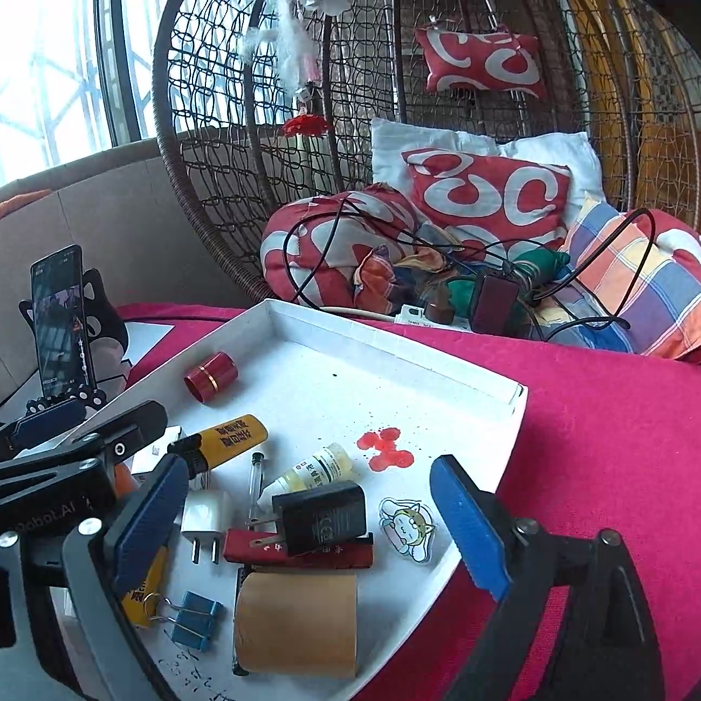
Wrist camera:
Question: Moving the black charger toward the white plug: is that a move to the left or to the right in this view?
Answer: left

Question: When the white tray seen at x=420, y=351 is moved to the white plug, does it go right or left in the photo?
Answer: left

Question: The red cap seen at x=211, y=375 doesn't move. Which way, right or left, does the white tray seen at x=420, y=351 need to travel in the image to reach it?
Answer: left

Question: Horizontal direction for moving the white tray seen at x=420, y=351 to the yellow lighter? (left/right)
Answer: left

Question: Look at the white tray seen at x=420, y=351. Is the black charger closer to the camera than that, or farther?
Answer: closer

